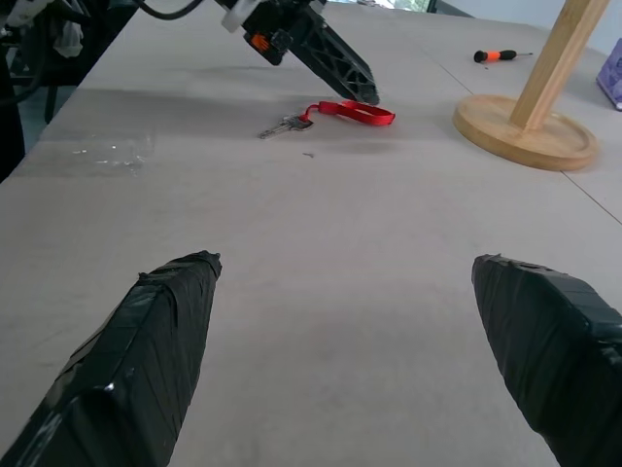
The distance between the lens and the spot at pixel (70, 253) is 18 centimeters.
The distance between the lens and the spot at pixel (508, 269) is 8 centimeters.
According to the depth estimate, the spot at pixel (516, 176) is 29 centimeters from the camera.
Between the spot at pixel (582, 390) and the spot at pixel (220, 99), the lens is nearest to the spot at pixel (582, 390).
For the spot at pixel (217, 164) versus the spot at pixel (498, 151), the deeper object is the spot at pixel (498, 151).
